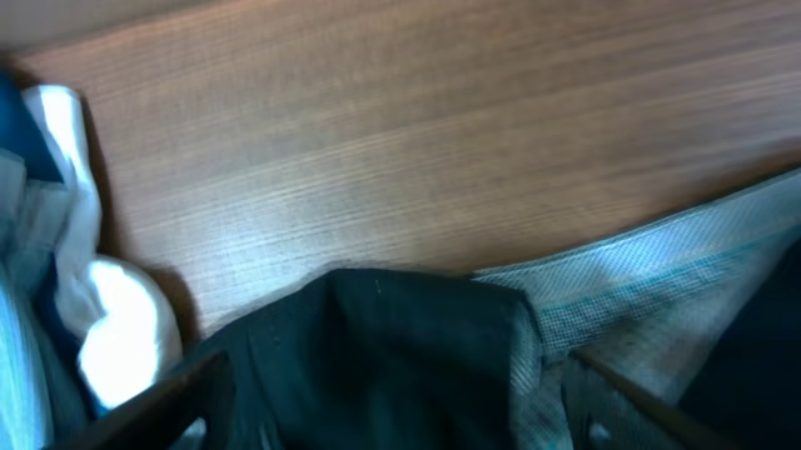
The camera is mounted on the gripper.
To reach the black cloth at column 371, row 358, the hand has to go left.
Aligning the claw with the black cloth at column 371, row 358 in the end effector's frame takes 12 millimetres to the left and 58 millimetres down.
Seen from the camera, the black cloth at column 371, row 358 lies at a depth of 178 millimetres.
